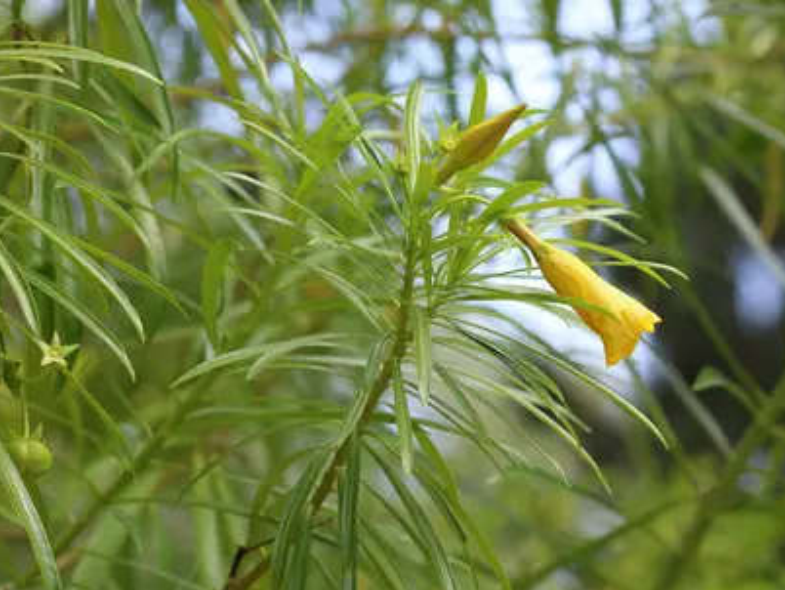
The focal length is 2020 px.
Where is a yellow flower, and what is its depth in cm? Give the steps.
Pixel: (592, 292)
Edge pixels: (510, 219), (637, 340)
Size in the image = √((637 − 510)² + (340 − 219)²) = 175 px
Physical size ≈ 6.6 cm
Distance = focal length × physical size ÷ size in the image = 2020 × 6.6 ÷ 175 = 76.2 cm
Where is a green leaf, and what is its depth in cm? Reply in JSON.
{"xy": [10, 489], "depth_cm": 71.1}
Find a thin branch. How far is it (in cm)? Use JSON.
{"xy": [344, 446], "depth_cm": 79.6}
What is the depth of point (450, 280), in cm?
77.7
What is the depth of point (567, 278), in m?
0.762
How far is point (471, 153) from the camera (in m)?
0.755
